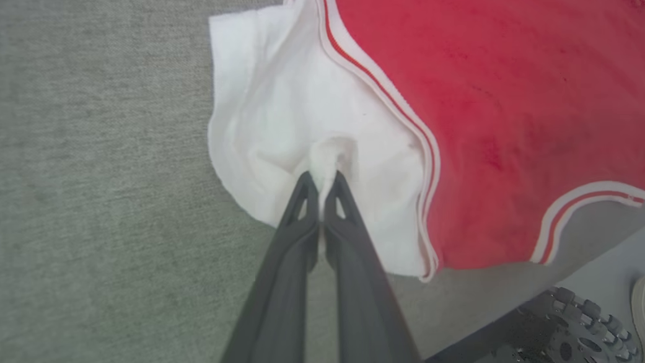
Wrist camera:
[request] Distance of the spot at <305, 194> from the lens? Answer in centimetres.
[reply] The camera is 9.4 cm from the spot at <305, 194>.
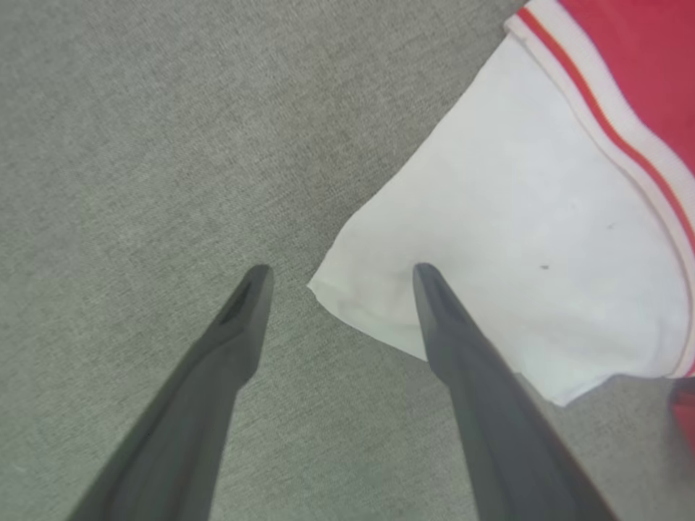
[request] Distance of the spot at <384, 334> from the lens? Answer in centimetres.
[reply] The camera is 14.2 cm from the spot at <384, 334>.
